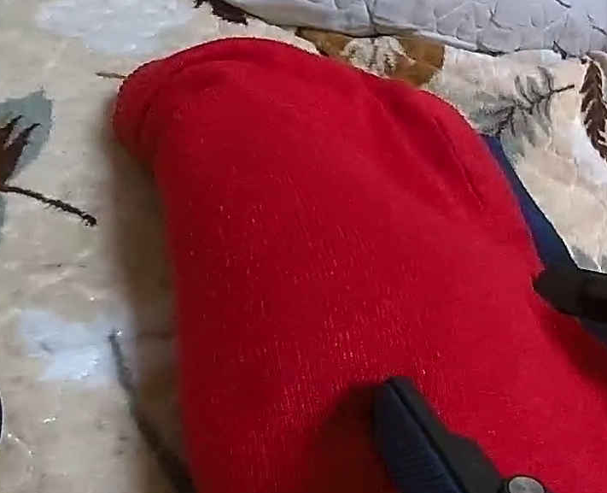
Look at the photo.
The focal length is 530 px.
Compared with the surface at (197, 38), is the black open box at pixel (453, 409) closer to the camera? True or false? No black open box in view, so I can't say.
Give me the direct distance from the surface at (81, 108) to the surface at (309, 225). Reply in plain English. The actual distance between the surface at (81, 108) and the surface at (309, 225) is close to 6.0 inches.
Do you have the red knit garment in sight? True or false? True.
